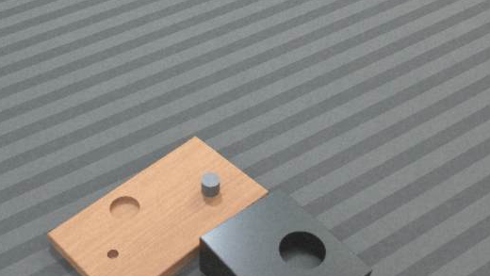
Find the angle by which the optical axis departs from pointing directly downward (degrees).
45 deg

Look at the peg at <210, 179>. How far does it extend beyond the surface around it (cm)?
1 cm

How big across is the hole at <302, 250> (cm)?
2 cm

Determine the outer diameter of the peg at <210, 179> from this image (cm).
1 cm

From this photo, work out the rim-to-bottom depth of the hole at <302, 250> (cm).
1 cm

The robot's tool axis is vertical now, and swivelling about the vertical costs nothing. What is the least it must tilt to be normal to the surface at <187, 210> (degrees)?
0 deg

